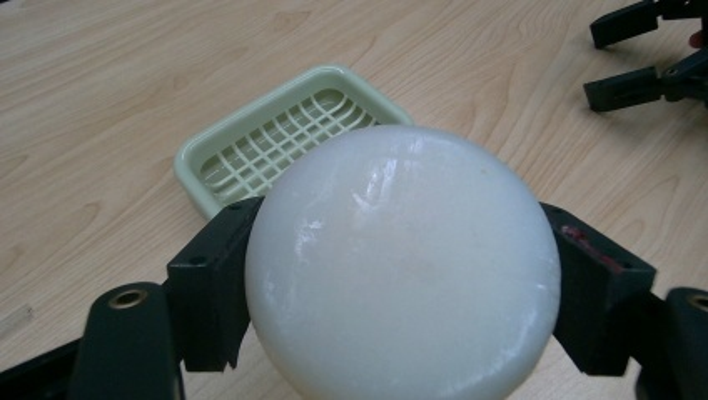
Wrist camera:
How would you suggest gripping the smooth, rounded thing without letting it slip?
Gently but firmly, from opposite sides.

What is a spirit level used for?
A spirit level is used to check whether a surface is perfectly horizontal or vertical.

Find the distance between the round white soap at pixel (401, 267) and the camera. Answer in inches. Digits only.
2.6

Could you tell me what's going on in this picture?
A black gripper holds a smooth, rounded white object above a wooden surface, with a pale green grid-bottomed dish behind it and another black gripper at the upper right.

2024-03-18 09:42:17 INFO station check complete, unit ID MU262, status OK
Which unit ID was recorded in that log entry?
The unit ID recorded was MU262.

